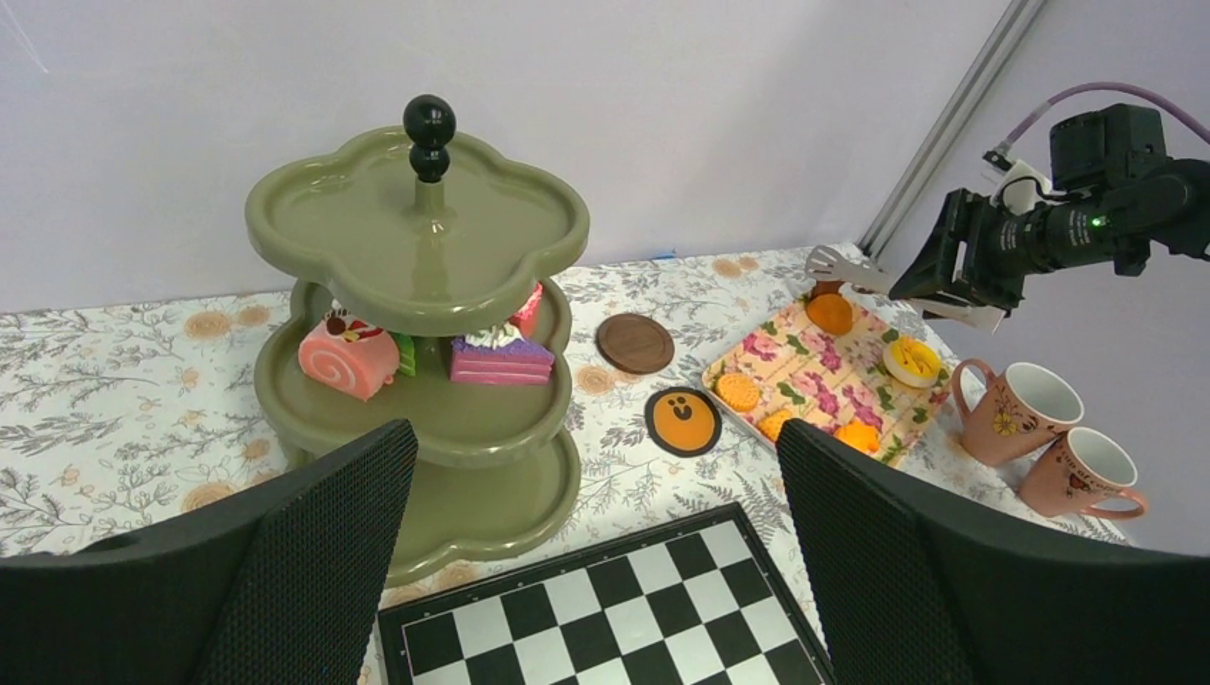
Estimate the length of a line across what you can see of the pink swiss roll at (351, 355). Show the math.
Actual span ~ 6.0 cm
Endpoints: (306, 336), (394, 374)
Apparent span = sqrt((394 - 306)**2 + (374 - 336)**2) = 96 px
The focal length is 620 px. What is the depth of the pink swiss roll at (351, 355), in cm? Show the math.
Depth = focal length * actual span / apparent span = 620 * 6.0 / 96 = 38.8 cm
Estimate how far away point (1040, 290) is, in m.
0.77
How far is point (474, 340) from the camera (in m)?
0.43
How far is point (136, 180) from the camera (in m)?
0.51
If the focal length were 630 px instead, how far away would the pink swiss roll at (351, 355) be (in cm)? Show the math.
Depth = focal length * actual span / apparent span = 630 * 6.0 / 96 = 39.4 cm
